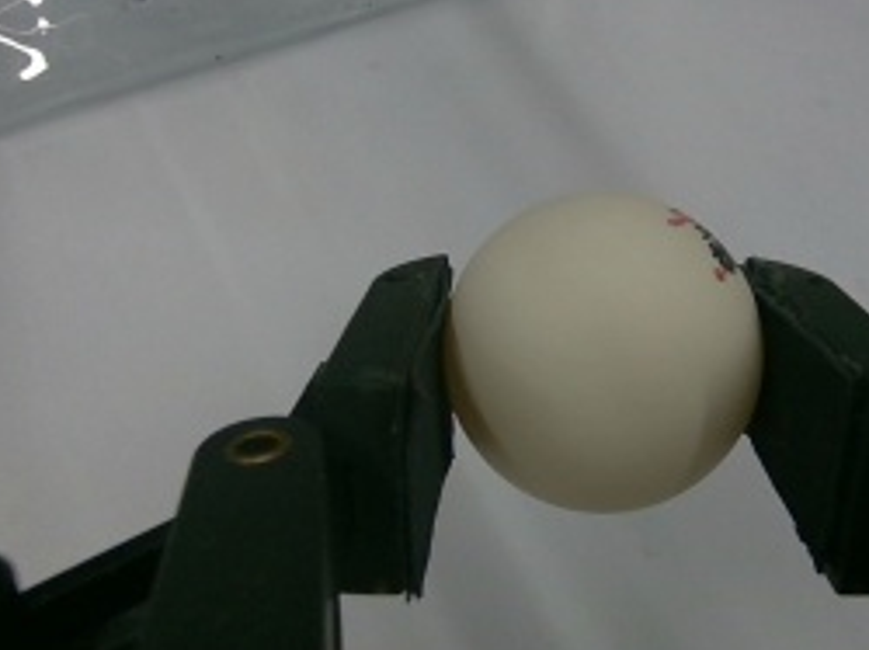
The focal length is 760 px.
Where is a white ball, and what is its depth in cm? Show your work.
Position in the image: (603, 321)
Edge pixels: (446, 352), (759, 352)
Size in the image = 759 - 446 = 313 px
Actual size ≈ 3.4 cm
Distance = focal length * actual size / size in the image = 760 * 3.4 / 313 = 8.3 cm
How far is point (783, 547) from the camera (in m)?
0.169
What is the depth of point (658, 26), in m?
0.242
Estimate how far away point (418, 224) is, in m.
0.198
